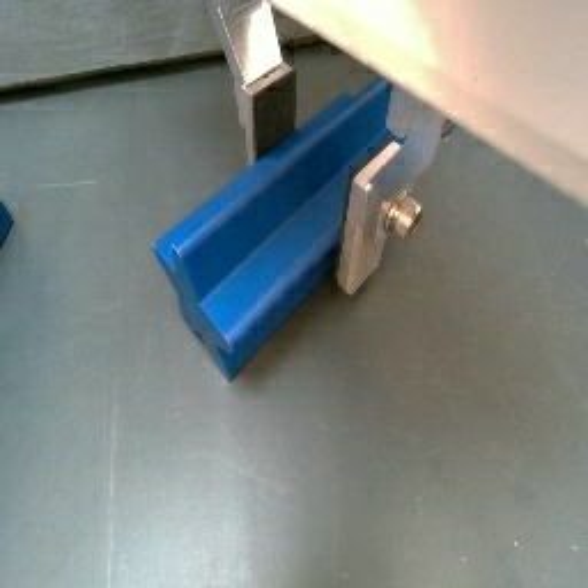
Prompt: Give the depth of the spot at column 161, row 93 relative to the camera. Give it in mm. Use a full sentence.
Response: The estimated depth of the spot at column 161, row 93 from the camera is 215 mm.

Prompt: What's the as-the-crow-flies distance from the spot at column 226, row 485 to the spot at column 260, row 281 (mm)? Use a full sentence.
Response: A straight line from the spot at column 226, row 485 to the spot at column 260, row 281 would be 50 mm long.

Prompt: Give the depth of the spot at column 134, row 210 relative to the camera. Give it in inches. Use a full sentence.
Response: The spot at column 134, row 210 appears at a camera distance of 6.7 in.

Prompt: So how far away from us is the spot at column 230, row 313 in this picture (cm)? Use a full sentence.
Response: Relative to the camera, the spot at column 230, row 313 sits at a depth of 11.4 cm.

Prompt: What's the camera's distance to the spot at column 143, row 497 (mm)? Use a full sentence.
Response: The estimated depth of the spot at column 143, row 497 from the camera is 110 mm.

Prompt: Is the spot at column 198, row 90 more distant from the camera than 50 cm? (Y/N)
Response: N

